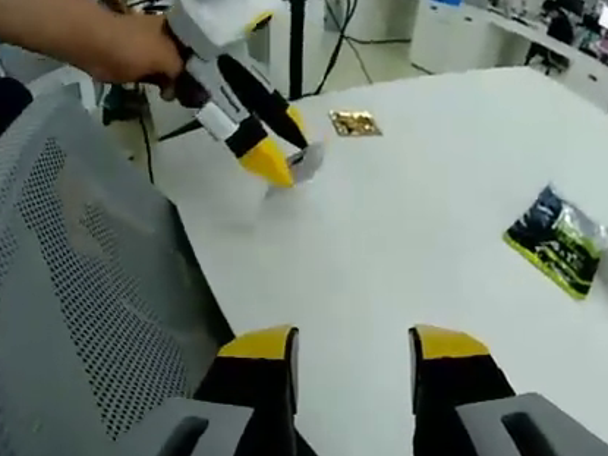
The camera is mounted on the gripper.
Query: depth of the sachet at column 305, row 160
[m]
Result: 0.286 m
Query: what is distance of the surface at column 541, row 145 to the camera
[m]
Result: 0.403 m
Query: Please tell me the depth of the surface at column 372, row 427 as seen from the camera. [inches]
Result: 6.7 in
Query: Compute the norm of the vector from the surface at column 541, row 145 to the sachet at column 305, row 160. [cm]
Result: 42.4 cm
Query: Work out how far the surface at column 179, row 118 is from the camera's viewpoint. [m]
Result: 1.675 m
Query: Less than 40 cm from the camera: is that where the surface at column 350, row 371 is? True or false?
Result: true
